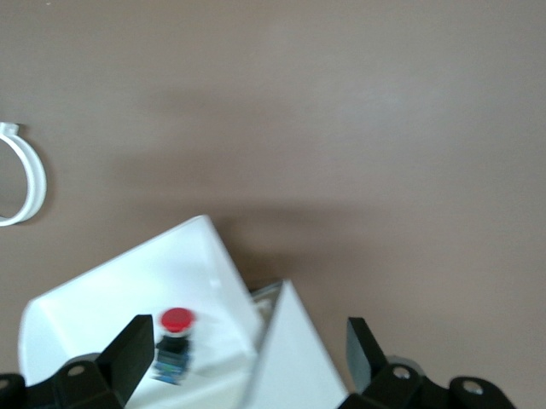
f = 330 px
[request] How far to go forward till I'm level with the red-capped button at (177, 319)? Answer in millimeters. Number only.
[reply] 201
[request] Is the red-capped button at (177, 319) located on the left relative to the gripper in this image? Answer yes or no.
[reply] Yes
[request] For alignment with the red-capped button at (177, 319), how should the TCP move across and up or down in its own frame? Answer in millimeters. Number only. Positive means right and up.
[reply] -99, -94
